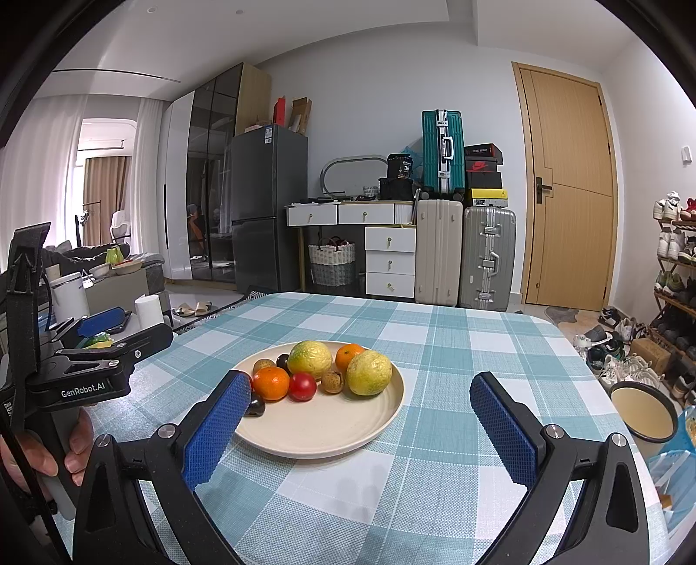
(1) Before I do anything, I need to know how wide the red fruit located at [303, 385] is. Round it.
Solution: 3 cm
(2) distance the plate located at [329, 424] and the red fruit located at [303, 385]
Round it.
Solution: 5 cm
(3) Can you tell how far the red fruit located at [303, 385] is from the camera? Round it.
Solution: 26 cm
